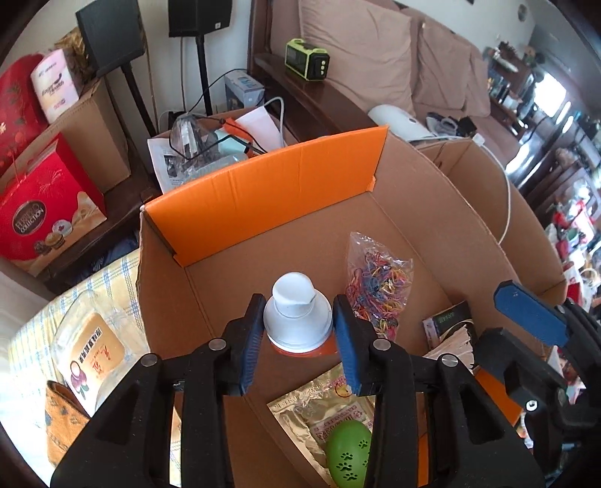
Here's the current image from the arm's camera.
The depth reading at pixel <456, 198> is 7 inches.
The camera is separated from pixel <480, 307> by 7 inches.
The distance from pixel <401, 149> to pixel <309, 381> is 9 inches.
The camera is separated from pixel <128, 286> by 8 inches.
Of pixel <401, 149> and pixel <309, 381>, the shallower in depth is pixel <309, 381>.
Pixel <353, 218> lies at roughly 10 inches from the camera.
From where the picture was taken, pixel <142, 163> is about 20 inches away.
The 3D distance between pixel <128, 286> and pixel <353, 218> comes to 10 inches.
